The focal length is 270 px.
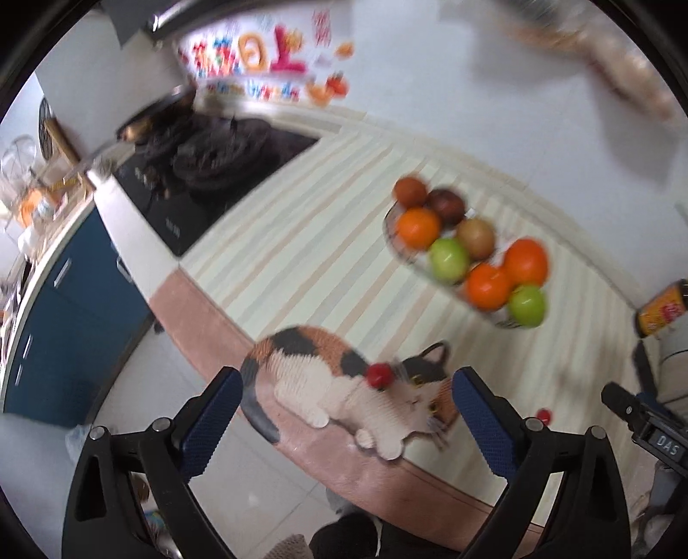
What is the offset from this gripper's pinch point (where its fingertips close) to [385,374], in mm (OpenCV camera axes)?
(45, 59, 160)

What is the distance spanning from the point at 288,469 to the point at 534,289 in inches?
42.22

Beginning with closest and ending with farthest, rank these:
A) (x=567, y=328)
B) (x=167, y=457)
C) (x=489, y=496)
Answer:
(x=167, y=457)
(x=489, y=496)
(x=567, y=328)

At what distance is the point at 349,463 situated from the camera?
10.45 inches

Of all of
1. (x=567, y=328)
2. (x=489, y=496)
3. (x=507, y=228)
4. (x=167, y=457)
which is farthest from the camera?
(x=507, y=228)

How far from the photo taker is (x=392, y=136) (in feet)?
1.60

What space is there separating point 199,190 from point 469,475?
0.69 metres

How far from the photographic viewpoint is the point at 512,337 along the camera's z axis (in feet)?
1.05

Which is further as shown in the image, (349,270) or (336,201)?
(336,201)

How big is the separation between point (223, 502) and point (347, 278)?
3.890 ft

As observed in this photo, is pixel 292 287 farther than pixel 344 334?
Yes

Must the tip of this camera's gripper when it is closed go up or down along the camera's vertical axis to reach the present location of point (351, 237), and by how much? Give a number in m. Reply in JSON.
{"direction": "up", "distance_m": 0.119}

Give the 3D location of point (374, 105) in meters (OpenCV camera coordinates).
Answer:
(0.060, -0.396, 0.455)

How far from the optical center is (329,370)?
318 mm

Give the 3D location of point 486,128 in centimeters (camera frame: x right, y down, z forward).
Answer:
(24.9, -28.9, 35.1)

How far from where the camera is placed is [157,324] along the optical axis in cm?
118.8

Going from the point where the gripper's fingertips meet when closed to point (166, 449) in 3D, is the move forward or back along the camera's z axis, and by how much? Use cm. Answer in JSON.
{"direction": "back", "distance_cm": 7.7}

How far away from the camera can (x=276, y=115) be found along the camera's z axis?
61.1cm

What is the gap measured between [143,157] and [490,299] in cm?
102.6

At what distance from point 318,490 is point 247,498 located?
328 millimetres

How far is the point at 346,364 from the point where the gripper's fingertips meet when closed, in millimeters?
197

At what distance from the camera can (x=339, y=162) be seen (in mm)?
489

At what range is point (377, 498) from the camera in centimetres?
24.3

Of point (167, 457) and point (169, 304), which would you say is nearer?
point (167, 457)

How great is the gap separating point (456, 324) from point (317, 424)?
223 mm

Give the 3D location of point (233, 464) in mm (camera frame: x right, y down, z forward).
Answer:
(-490, 749, 892)

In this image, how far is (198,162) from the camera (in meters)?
0.49
